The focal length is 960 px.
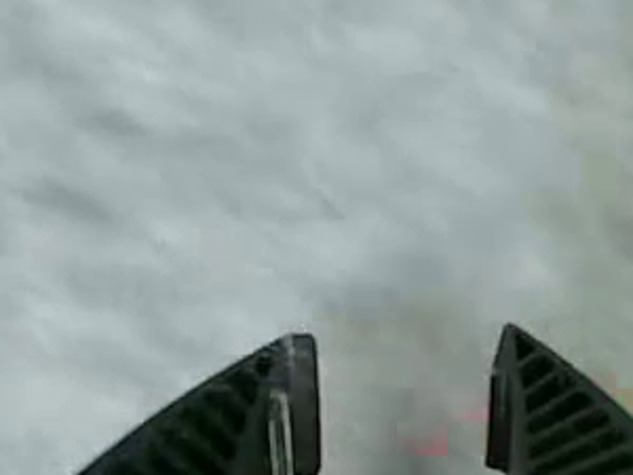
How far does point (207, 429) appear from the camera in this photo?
110mm

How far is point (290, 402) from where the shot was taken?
0.122m

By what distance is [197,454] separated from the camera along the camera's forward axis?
105mm

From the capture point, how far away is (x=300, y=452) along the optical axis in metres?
0.126

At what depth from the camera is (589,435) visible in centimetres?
10.4

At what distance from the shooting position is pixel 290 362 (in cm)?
12.4
